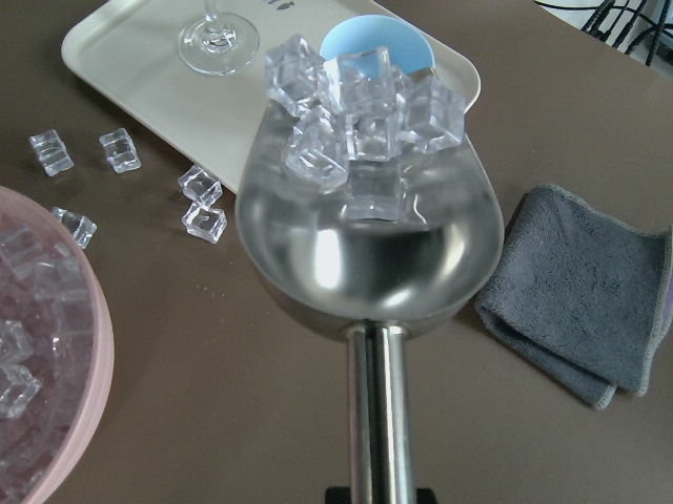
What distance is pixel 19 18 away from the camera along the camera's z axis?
16.93 inches

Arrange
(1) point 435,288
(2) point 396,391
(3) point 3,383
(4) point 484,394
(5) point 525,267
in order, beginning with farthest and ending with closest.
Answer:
1. (5) point 525,267
2. (4) point 484,394
3. (3) point 3,383
4. (1) point 435,288
5. (2) point 396,391

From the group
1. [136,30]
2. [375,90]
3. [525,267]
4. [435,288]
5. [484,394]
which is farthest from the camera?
[136,30]

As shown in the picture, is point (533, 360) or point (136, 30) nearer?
point (533, 360)

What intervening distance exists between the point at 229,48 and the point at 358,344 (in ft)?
1.236

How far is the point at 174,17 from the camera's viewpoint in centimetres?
43.6

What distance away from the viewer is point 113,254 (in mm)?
352

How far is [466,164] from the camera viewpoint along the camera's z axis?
155mm

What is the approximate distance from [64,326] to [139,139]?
0.180m

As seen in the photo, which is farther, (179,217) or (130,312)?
(179,217)

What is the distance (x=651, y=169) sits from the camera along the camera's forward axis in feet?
1.310

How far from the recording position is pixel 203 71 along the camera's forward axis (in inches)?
16.27

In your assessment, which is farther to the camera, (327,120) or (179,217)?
(179,217)

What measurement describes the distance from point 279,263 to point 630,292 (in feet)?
1.014

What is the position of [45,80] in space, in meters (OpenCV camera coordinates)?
(-0.245, -0.143, 0.406)

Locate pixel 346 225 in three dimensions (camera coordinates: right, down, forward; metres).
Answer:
(0.003, -0.008, 0.145)

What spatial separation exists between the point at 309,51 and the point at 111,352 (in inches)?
7.73

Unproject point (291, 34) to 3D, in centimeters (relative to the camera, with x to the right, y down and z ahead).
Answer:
(-4.1, -19.4, 43.5)

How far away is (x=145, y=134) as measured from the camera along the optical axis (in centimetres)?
39.1

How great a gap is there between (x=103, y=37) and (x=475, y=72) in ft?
1.065

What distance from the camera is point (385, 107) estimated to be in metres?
0.159

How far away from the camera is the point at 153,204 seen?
0.368 metres

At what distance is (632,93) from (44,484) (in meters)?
0.504
